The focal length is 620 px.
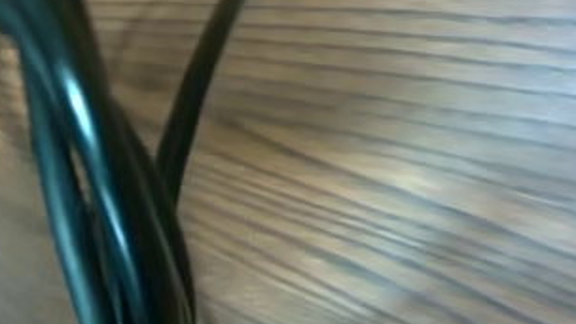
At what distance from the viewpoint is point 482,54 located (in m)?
0.213

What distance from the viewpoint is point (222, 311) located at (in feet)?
0.803

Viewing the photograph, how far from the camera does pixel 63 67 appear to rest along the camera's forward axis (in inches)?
2.95

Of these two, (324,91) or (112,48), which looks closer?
(324,91)

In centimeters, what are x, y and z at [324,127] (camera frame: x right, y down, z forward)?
(1.3, -1.3, 23.2)

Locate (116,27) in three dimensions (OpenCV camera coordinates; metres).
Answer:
(-0.078, -0.061, 0.272)

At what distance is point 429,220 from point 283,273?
0.186ft

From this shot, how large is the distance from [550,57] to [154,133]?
14.9 centimetres

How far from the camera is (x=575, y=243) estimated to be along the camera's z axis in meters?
0.201

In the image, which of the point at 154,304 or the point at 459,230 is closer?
the point at 154,304

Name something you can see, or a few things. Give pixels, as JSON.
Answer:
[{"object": "strands", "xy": [90, 163]}]

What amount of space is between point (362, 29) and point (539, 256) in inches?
3.72

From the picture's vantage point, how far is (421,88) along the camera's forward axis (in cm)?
22.0

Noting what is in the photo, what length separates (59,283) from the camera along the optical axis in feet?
0.913

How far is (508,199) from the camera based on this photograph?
20.8 centimetres

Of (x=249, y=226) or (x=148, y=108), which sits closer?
(x=249, y=226)

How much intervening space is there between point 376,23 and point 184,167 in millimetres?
94

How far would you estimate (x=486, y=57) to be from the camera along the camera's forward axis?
213 millimetres
